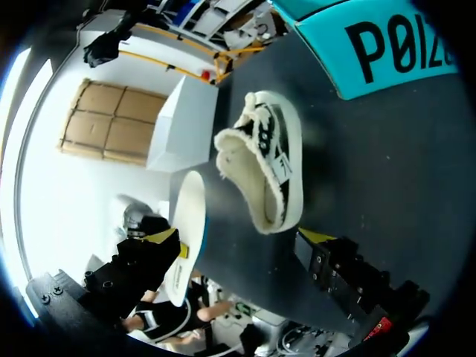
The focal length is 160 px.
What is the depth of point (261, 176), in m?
0.264
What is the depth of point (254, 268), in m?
0.279
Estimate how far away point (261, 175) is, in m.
0.265
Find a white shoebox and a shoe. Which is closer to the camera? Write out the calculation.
White shoebox: at (181, 143), depth ≈ 42.4 cm
Shoe: at (260, 152), depth ≈ 18.5 cm
Depths: 18.5 < 42.4
Closer to the camera: shoe
